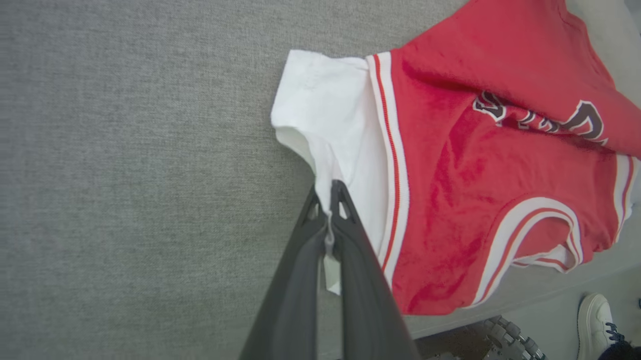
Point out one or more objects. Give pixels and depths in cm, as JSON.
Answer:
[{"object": "wheel", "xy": [506, 335], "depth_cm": 39.9}, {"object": "garment", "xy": [465, 165], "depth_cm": 17.1}]

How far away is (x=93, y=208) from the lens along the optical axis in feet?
0.366

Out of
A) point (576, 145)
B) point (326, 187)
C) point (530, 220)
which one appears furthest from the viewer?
point (576, 145)

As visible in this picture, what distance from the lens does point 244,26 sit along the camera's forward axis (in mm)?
139

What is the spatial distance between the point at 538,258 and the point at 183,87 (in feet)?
0.926

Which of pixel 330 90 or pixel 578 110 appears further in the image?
pixel 578 110

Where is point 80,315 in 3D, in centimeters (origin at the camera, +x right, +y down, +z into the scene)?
(-11.3, 6.9, 10.9)

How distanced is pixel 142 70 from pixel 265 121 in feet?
0.216

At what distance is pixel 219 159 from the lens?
12.9 cm

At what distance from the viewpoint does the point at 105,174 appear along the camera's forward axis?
0.372 feet

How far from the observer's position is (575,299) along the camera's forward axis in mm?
667

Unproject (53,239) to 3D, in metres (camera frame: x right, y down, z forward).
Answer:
(-0.122, 0.031, 0.106)

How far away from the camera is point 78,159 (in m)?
0.110

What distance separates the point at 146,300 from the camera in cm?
11.8

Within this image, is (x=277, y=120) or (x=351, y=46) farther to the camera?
(x=351, y=46)

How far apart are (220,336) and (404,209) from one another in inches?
4.96

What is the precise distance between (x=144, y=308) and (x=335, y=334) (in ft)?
0.355

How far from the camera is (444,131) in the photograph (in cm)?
16.2
